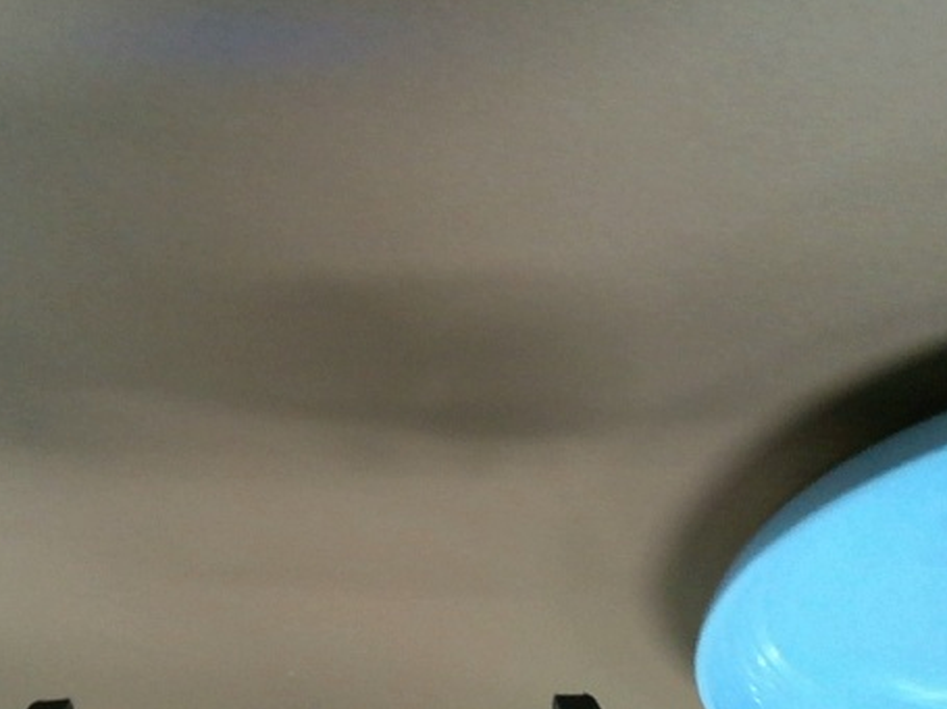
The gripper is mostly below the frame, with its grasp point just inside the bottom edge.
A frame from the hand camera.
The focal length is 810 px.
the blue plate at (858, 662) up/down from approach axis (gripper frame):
down: 1 inch
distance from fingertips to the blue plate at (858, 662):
7 inches
